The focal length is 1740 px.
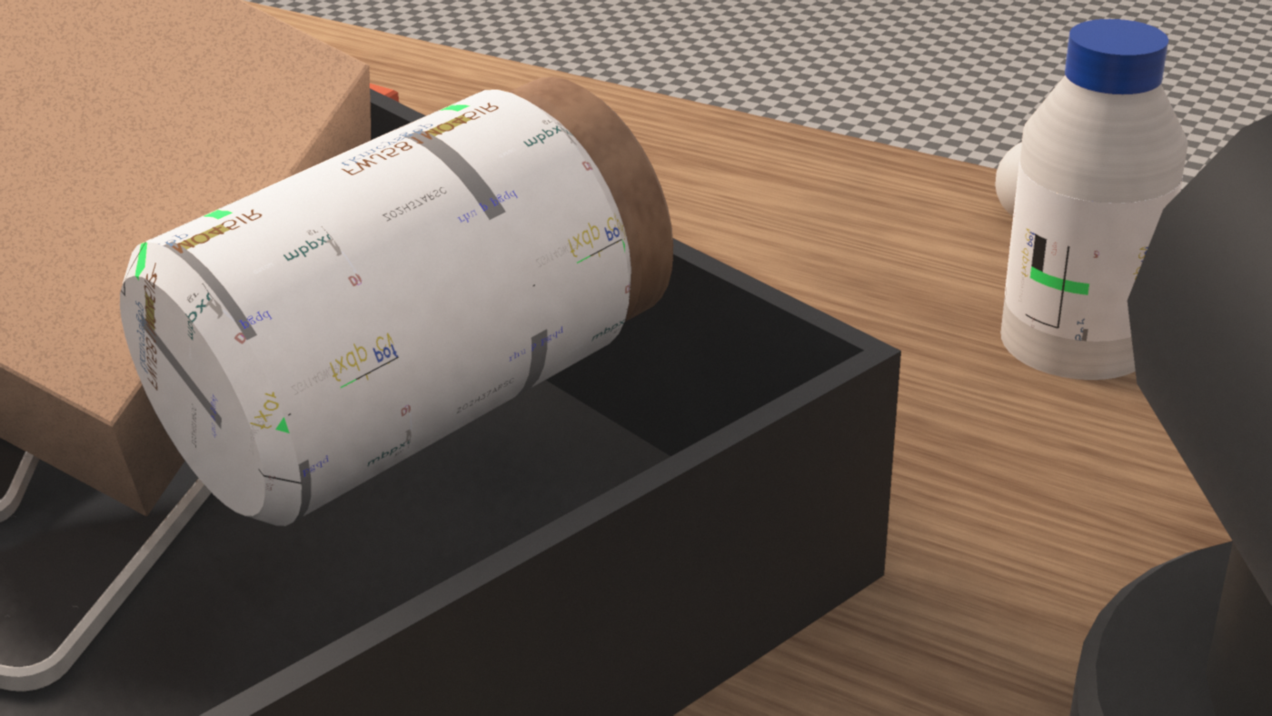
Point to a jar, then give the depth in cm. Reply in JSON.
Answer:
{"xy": [394, 293], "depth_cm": 40.5}

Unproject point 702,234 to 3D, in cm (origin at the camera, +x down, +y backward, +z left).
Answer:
(-4.7, -66.9, -2.6)

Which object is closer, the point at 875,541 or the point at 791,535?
the point at 791,535

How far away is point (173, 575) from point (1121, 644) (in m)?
0.259

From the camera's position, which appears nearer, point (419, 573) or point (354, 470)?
point (354, 470)

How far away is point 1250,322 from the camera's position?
344mm

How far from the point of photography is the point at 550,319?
433 millimetres

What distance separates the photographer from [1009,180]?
65.6cm

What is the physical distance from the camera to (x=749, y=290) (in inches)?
18.98

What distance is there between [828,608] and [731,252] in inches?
8.22

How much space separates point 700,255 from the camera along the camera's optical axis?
1.638 ft

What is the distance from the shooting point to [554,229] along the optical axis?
42.9cm

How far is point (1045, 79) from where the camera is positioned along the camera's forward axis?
95.47 inches

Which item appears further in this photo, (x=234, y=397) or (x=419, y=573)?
(x=419, y=573)

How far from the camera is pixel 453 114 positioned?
44.4 centimetres

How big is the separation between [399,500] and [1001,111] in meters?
1.935

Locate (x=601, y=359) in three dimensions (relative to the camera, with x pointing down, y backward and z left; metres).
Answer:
(0.000, -0.549, 0.011)

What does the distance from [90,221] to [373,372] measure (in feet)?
0.364
